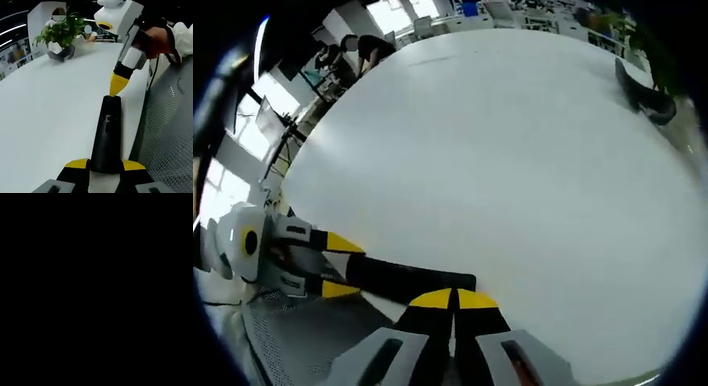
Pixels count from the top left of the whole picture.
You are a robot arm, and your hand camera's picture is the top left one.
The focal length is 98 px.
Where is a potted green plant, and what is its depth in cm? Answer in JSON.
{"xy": [60, 33], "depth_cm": 40.9}
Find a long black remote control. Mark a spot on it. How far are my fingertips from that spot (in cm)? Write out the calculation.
Where the fingertips would meet: at (103, 147), depth ≈ 12.4 cm
Long black remote control: at (106, 132), depth ≈ 13.1 cm
Ahead = object depth - fingertip depth = 13.1 - 12.4 = 0.7 cm
Right of the fingertips ≈ 0.4 cm
Down from the fingertips ≈ -2.0 cm
Distance = √(ahead² + right² + down²) = √(0.7² + 0.4² + (-2.0)²) = 2.2 cm
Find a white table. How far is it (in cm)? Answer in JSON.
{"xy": [36, 111], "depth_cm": 18.9}
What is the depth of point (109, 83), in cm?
26.8
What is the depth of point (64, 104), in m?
0.20
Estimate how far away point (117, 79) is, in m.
0.15
